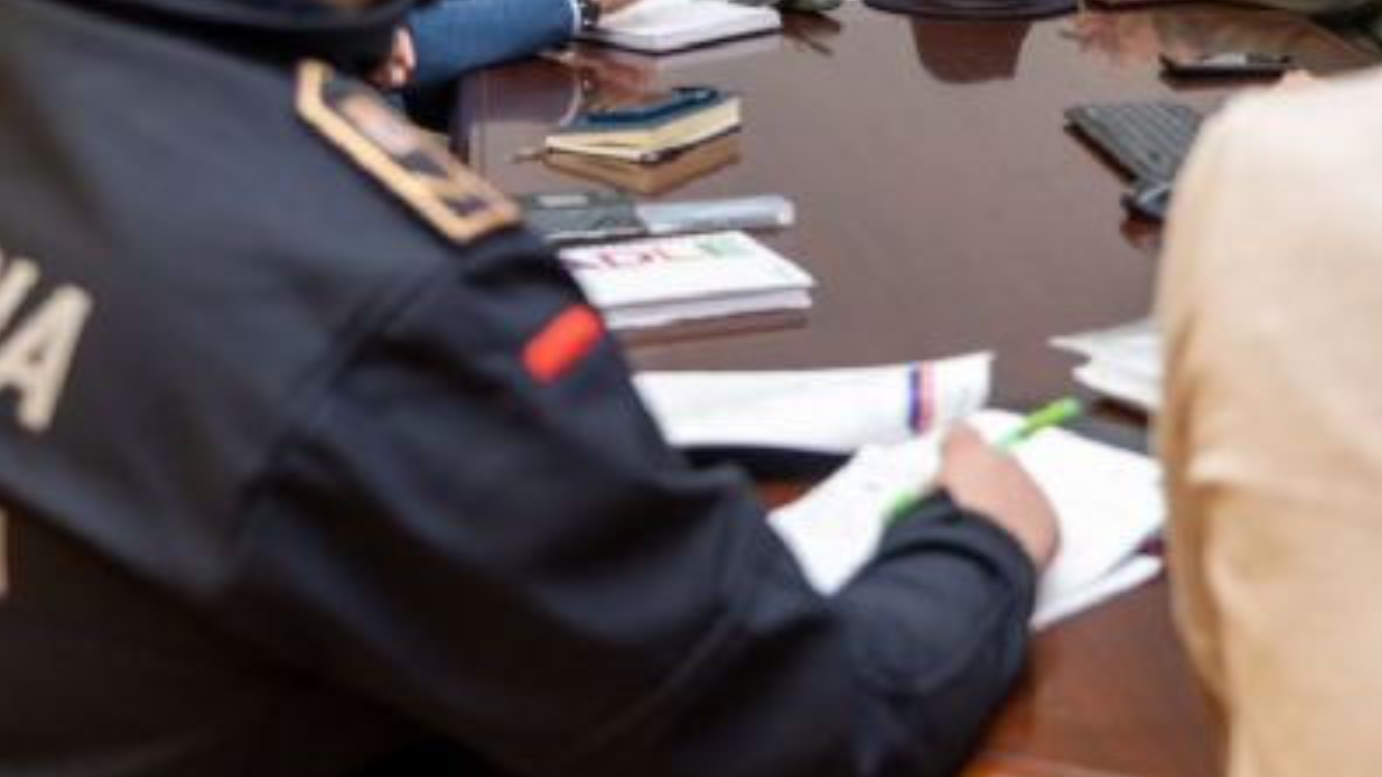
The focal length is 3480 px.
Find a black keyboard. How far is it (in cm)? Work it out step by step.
Position in the image: (1138, 134)
Edges: (1068, 120), (1191, 145)
Apparent span = √((1191 − 1068)² + (145 − 120)²) = 126 px
Real span ≈ 14.0 cm
Depth = focal length × real span / apparent span = 3480 × 14.0 / 126 = 386.7 cm
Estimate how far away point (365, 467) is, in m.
2.488
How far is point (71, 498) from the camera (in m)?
2.510
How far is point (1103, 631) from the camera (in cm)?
282.8
